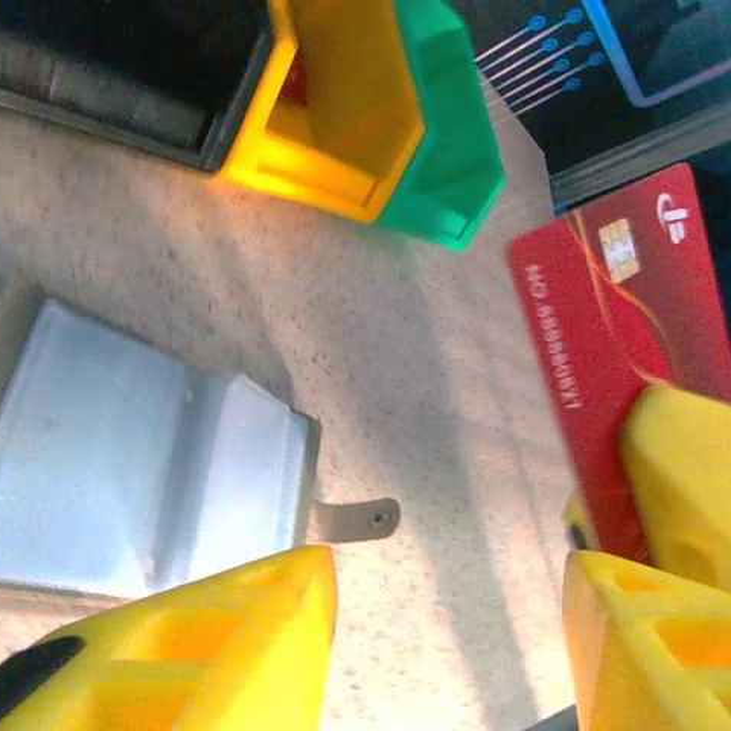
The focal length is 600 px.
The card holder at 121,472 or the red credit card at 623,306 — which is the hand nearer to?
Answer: red credit card
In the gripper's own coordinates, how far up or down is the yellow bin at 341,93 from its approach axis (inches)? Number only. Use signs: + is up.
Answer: +2.2
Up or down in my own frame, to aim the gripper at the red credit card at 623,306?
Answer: up
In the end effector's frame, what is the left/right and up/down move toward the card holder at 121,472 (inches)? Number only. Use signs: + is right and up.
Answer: (-4.8, -2.5)
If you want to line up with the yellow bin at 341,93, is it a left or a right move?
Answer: left
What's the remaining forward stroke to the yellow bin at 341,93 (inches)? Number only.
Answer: 13.6
